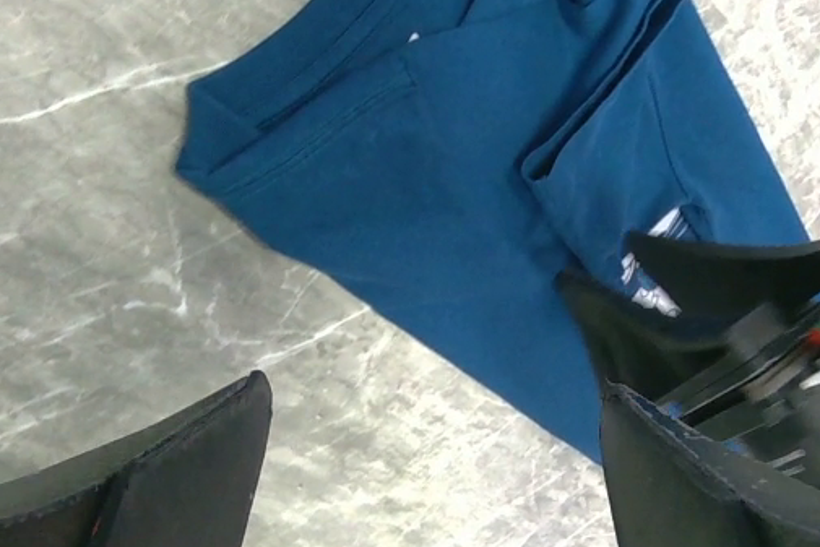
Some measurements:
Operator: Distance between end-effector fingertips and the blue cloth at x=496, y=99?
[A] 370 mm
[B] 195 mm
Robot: B
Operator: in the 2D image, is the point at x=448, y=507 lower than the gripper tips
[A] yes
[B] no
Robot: A
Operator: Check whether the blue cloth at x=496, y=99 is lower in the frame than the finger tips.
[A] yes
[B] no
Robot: B
